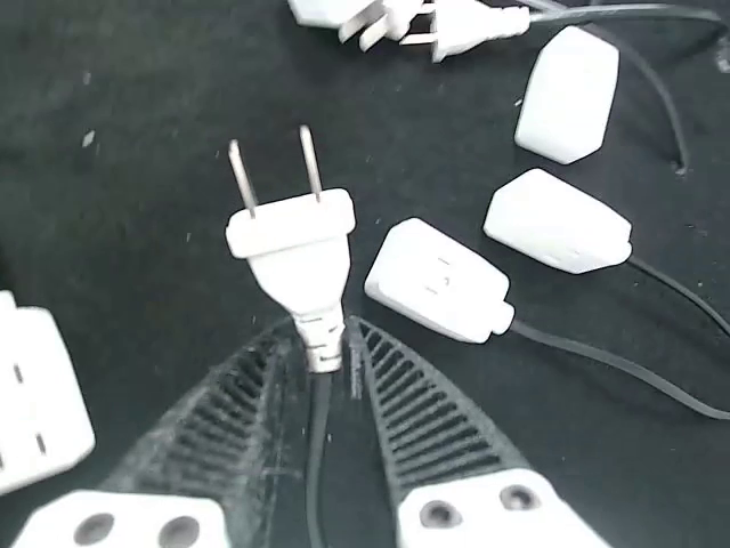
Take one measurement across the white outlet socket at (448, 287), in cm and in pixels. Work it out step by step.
Physical size: about 5.7 cm
Opposite edges: (380, 250), (511, 321)
Size in the image = sqrt((511 - 380)^2 + (321 - 250)^2) = 149 px
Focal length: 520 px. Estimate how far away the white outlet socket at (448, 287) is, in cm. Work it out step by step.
Depth = focal length * physical size / size in the image = 520 * 5.7 / 149 = 19.9 cm
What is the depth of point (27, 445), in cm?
15.3
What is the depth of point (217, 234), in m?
0.19
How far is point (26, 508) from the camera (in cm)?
16.7
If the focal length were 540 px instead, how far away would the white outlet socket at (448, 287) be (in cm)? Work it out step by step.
Depth = focal length * physical size / size in the image = 540 * 5.7 / 149 = 20.7 cm
